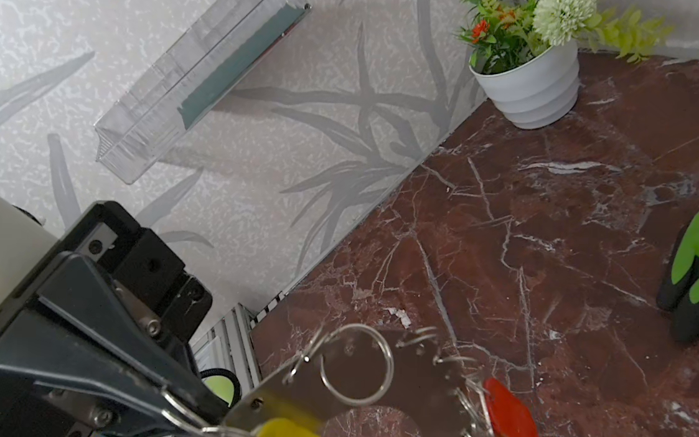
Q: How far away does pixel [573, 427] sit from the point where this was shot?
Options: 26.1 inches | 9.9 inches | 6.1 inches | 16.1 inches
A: 16.1 inches
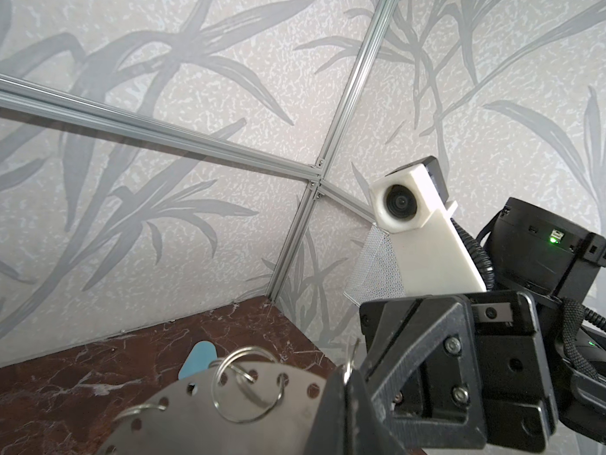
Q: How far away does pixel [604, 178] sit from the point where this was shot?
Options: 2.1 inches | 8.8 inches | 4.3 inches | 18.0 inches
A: 18.0 inches
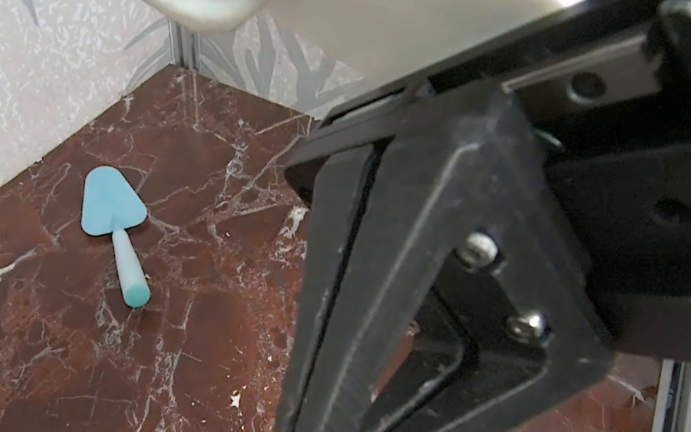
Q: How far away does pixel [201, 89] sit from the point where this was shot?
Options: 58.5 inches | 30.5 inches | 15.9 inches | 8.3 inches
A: 30.5 inches
